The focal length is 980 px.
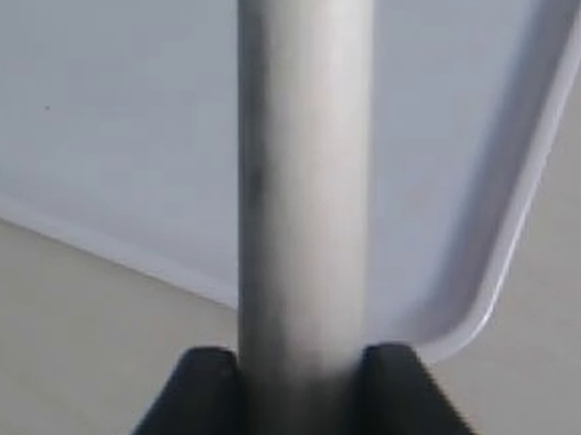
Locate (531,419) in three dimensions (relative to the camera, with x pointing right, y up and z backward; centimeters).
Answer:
(7.6, -6.4, -31.9)

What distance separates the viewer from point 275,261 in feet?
0.323

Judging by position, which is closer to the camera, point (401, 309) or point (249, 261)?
point (249, 261)

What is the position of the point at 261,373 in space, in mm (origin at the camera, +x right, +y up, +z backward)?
(-3, -16, -102)

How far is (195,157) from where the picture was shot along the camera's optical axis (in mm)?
336

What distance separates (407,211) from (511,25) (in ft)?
0.237

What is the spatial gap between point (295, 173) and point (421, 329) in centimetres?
23.5

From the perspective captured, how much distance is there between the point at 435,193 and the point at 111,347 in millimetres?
120

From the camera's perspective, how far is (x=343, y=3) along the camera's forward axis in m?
0.092

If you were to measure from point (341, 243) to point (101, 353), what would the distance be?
9.85 inches

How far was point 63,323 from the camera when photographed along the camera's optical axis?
1.108 ft

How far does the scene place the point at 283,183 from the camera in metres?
0.096

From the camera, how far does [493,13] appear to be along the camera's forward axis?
1.084 ft

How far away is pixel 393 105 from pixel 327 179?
0.785 ft

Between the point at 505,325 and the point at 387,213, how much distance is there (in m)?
0.052

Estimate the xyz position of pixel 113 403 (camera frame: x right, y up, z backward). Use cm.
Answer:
(-5.9, -6.2, -33.4)

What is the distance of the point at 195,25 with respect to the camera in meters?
0.340

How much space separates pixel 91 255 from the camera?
1.111 feet

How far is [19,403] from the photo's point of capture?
33.7 centimetres
